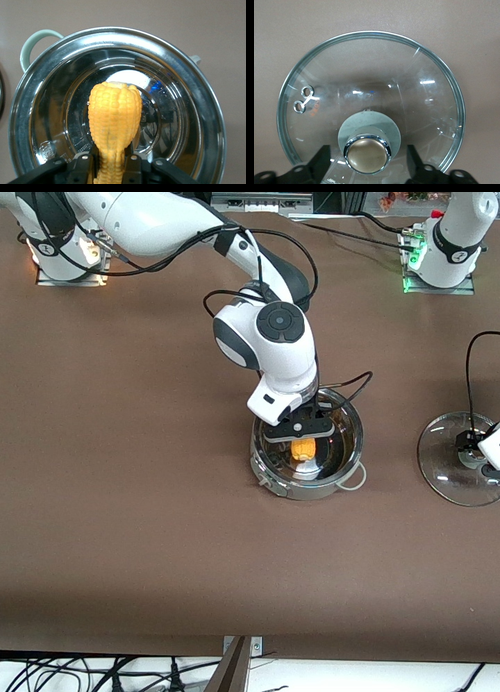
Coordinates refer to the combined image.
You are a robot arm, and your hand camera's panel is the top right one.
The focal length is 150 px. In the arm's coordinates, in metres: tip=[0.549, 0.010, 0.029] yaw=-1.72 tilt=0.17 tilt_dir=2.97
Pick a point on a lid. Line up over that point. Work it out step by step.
Lid: pixel (427, 76)
Where the gripper would land: (368, 149)
Error right in the image: about 0.072 m
Error up in the image: about 0.074 m
Image right, in the arm's axes = (cos(yaw), sin(yaw)) = (cos(-1.72), sin(-1.72)) = (-0.149, -0.989)
Image up, in the arm's axes = (-sin(yaw), cos(yaw)) = (0.989, -0.149)
Move = error right * image right + error up * image up = 0.072 * (-0.149, -0.989) + 0.074 * (0.989, -0.149) = (0.062, -0.082) m
Goal = tip + move = (0.549, 0.010) + (0.062, -0.082) = (0.611, -0.072) m
Distance to move = sqrt(0.062^2 + (-0.082)^2) = 0.103 m
Lined up before the move (within 0.02 m)? 0.103 >= 0.02, so no
